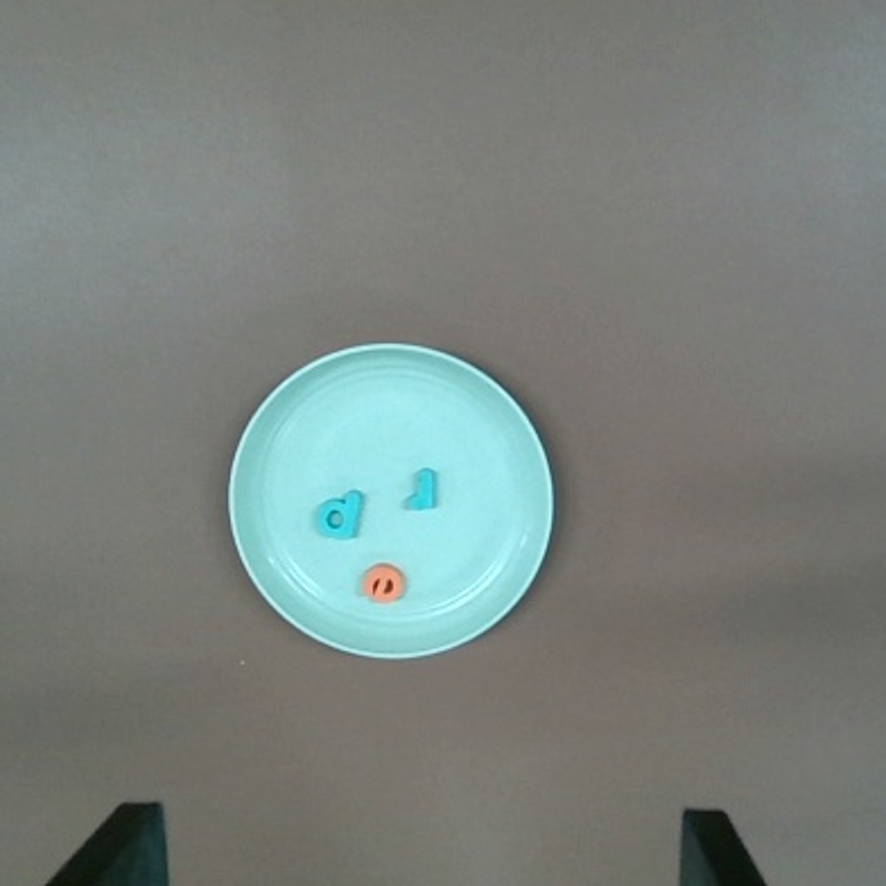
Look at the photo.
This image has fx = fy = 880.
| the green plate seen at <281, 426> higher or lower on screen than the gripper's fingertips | higher |
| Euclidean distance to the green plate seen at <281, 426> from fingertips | 411mm |
